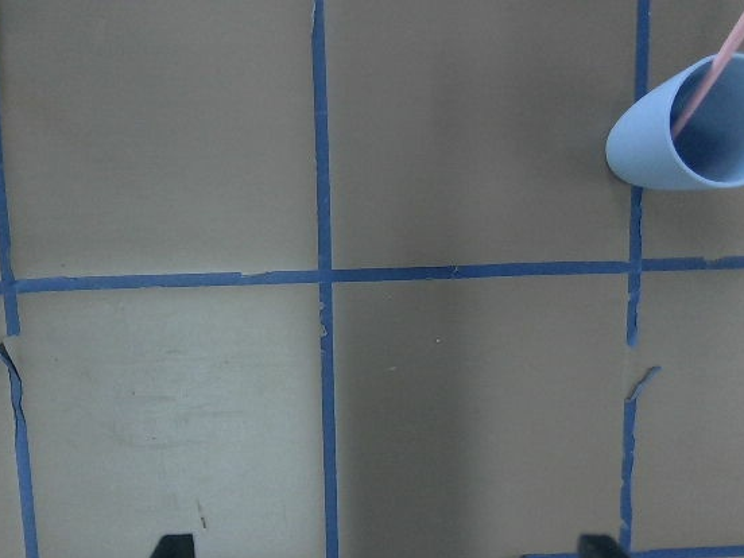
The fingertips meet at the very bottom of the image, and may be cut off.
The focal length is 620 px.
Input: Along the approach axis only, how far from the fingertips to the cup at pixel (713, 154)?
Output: 29.5 centimeters.
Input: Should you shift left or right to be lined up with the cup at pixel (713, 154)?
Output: Right.
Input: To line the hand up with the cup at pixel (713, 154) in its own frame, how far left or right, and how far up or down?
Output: 25.1 centimeters to the right, 14.5 centimeters up.
